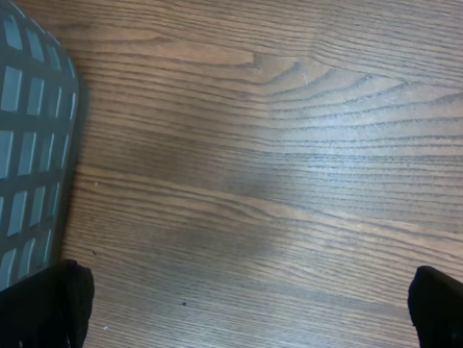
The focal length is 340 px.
lateral and vertical gripper move to the grey basket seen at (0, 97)	left by 0.12 meters / up by 0.03 meters
fingertips to the grey basket along approach axis	0.09 meters
